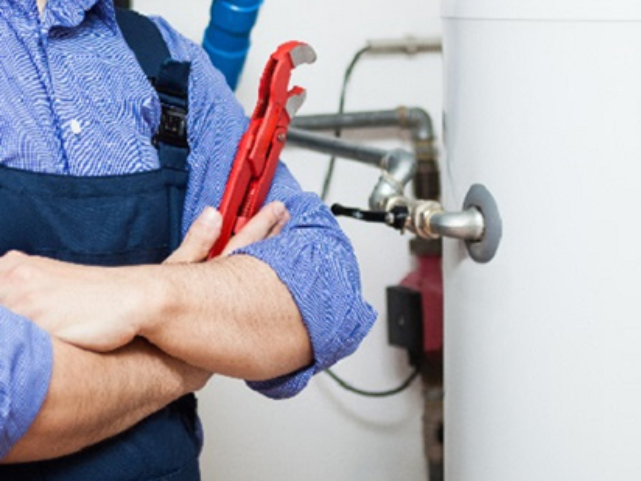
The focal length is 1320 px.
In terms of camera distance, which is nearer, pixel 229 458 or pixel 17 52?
pixel 17 52

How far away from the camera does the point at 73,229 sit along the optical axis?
1039 mm

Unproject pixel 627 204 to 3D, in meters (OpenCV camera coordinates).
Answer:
(0.27, -0.03, 1.17)

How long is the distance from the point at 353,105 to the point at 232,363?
942 millimetres

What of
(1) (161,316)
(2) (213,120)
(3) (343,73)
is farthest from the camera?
(3) (343,73)

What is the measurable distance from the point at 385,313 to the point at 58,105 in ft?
3.31

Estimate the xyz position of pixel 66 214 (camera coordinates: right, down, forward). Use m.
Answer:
(-0.20, -0.02, 1.03)

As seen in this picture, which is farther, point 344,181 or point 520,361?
point 344,181

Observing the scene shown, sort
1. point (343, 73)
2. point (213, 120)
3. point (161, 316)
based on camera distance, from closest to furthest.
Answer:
point (161, 316) < point (213, 120) < point (343, 73)

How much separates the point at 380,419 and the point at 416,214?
0.74 m

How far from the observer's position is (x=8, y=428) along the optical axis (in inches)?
35.9

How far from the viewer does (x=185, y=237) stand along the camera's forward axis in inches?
44.1

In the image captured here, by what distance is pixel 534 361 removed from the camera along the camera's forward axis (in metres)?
1.25

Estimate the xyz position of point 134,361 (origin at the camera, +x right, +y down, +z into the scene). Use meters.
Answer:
(-0.14, 0.09, 1.01)

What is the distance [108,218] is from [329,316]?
206 mm

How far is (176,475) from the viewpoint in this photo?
1.10 meters

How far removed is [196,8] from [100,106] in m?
0.75

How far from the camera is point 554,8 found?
1165mm

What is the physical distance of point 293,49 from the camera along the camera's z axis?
1163 millimetres

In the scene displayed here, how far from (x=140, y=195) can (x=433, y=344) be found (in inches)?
37.7

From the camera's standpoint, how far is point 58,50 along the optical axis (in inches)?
43.7

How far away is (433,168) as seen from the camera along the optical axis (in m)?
1.95

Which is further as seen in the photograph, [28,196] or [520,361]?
[520,361]
